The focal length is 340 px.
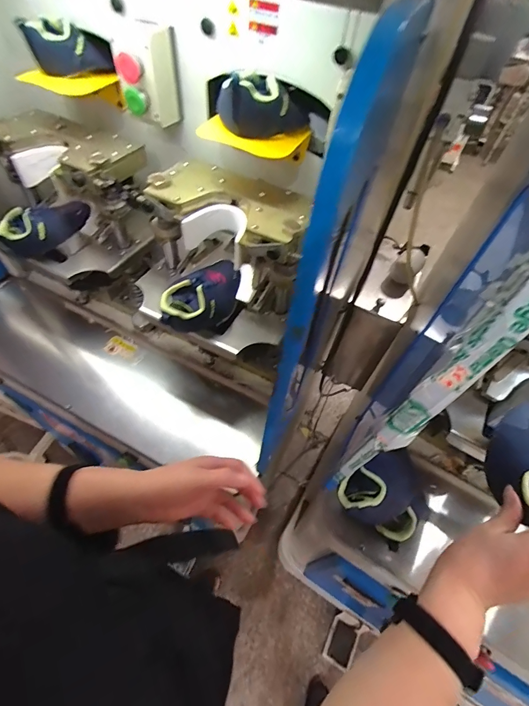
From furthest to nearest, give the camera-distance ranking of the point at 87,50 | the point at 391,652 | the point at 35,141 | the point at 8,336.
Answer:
the point at 8,336, the point at 35,141, the point at 87,50, the point at 391,652

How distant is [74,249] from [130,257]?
12.0 centimetres

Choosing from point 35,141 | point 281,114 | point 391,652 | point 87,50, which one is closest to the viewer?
point 391,652

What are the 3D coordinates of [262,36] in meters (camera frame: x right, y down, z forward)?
(-0.002, -0.449, 0.473)

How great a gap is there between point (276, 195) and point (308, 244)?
397 millimetres

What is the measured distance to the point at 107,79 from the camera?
23.38 inches

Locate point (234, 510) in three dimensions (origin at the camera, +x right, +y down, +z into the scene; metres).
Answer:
(-0.039, 0.202, 0.434)

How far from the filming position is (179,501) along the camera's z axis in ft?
1.253

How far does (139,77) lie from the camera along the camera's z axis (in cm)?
52.3

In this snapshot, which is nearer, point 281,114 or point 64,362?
point 281,114

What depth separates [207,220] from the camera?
22.60 inches

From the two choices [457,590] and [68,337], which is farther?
[68,337]

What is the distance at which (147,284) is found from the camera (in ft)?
2.221

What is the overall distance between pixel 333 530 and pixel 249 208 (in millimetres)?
579

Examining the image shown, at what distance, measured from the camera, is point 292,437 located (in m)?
1.494

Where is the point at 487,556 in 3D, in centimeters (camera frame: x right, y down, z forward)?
(21.8, 19.9, 33.3)

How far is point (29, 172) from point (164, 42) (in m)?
0.408

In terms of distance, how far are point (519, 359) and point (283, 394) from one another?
0.438m

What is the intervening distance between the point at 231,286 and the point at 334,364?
40.7 cm

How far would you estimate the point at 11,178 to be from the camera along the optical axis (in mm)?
732

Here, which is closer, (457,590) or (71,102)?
(457,590)

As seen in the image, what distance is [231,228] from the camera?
0.606 metres

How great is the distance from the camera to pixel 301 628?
3.761 feet
